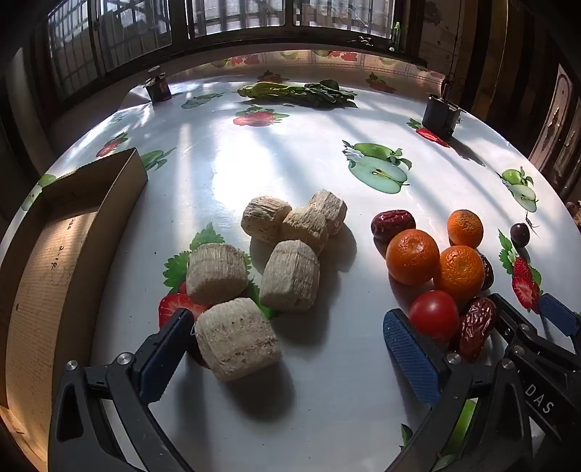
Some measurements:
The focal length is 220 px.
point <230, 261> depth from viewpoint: 10.6 cm.
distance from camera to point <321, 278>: 12.8 cm.
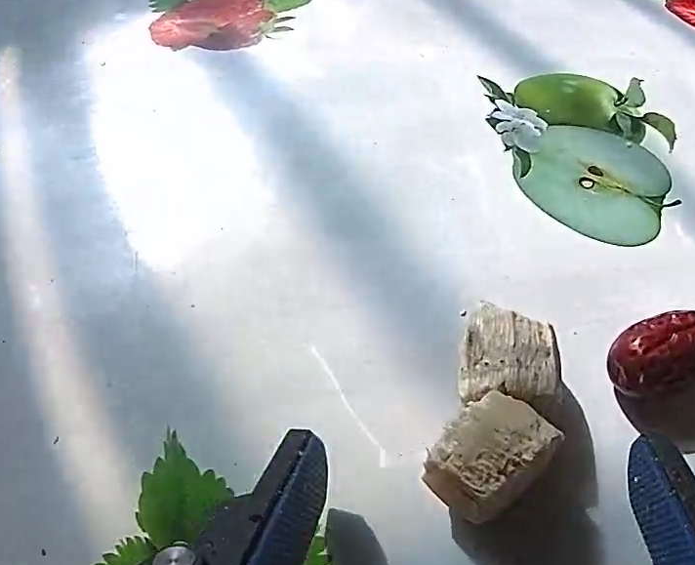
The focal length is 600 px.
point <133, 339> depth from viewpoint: 15.8 cm.
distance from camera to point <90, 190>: 19.0 cm.
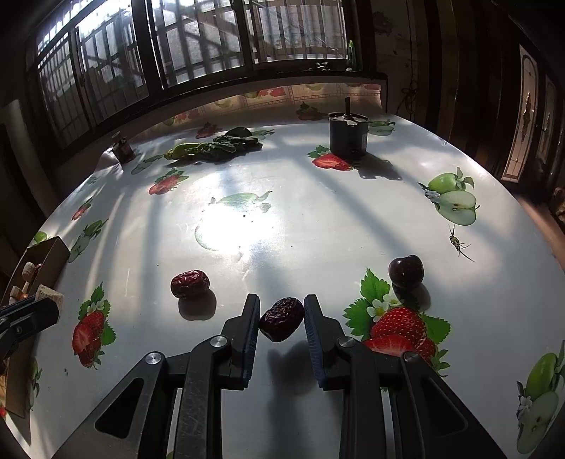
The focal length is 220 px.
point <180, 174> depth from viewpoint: 33.0 cm.
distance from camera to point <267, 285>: 16.1 cm.
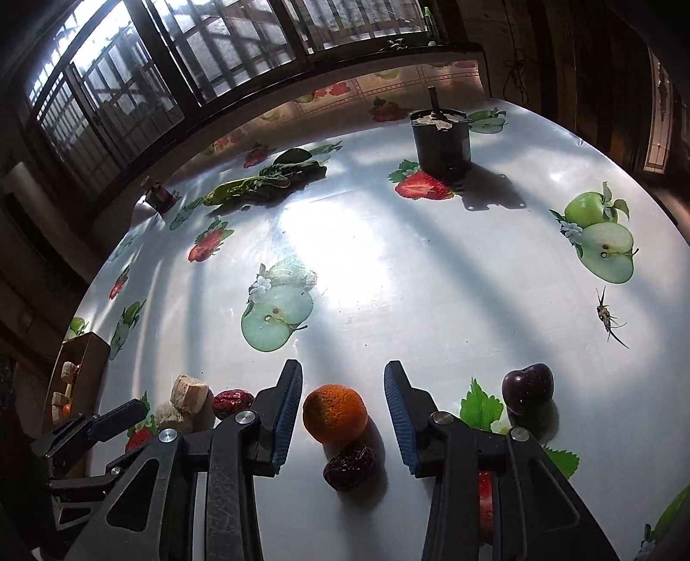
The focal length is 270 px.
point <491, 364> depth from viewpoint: 12.4 cm.
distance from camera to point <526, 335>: 12.4 cm.
